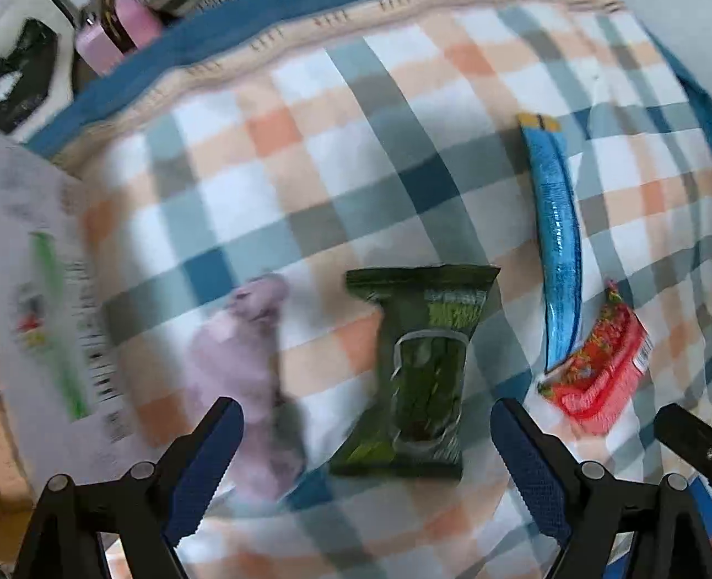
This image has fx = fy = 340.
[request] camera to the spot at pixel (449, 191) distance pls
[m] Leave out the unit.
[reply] 0.19
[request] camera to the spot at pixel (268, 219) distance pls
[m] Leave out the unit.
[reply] 0.19
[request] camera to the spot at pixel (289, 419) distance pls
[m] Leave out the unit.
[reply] 0.18
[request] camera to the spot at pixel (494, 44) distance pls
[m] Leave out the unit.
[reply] 0.18
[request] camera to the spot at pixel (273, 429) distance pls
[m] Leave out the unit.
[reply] 0.18
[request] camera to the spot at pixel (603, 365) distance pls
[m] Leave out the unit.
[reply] 0.19
